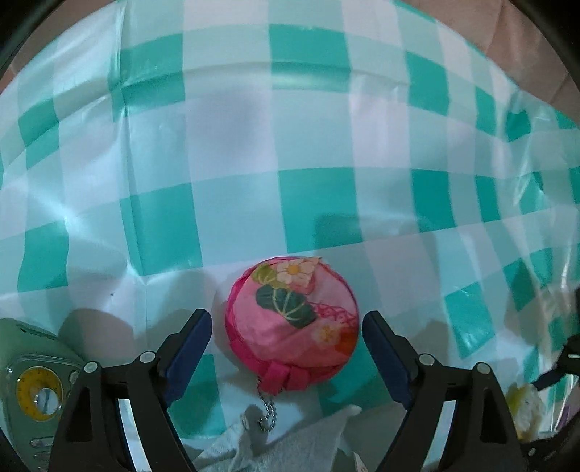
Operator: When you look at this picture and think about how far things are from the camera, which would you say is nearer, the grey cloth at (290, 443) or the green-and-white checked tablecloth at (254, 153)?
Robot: the grey cloth
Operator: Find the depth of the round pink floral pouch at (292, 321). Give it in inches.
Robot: about 4.2 in
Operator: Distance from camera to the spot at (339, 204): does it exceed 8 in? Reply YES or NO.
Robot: NO
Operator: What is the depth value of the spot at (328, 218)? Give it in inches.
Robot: about 6.1 in
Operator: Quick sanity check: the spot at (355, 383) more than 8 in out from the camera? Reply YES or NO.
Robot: NO
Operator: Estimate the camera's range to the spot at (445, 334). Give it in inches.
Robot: about 5.0 in
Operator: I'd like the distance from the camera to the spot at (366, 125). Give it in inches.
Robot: about 5.5 in
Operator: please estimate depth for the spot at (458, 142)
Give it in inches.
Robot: about 6.2 in
